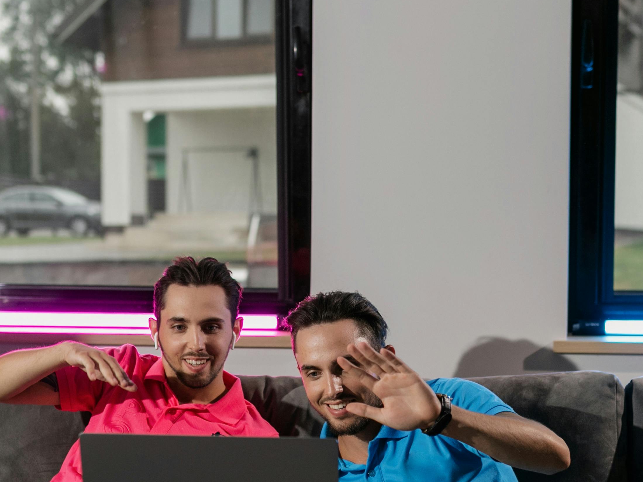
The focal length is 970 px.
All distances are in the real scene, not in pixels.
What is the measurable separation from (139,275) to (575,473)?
1.37 meters

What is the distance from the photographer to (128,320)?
2732 mm

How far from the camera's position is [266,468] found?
1.14 meters

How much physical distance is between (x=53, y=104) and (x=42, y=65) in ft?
0.38

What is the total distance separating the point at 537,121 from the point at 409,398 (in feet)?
3.87

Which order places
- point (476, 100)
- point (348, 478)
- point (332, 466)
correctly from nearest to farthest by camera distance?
point (332, 466)
point (348, 478)
point (476, 100)

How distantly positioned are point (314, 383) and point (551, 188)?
1001mm

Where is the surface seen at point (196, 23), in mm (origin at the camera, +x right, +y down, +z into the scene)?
(-358, -614, 2775)

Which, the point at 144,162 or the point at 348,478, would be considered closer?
the point at 348,478

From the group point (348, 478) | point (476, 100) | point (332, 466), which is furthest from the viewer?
point (476, 100)

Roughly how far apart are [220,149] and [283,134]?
216mm

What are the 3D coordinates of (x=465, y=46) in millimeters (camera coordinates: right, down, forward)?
(352, -480, 2508)

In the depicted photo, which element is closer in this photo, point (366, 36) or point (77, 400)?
point (77, 400)

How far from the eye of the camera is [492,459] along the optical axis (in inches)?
69.7

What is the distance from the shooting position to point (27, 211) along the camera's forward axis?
2816mm

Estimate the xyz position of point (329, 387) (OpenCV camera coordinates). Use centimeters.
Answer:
(1, 26, 174)

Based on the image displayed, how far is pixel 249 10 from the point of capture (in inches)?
109

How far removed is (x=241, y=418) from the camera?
6.57ft

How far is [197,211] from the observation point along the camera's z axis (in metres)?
2.80

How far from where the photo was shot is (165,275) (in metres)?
2.05

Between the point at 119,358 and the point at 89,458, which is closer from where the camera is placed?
the point at 89,458

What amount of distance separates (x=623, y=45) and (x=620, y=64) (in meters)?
0.05

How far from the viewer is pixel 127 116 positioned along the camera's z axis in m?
2.79
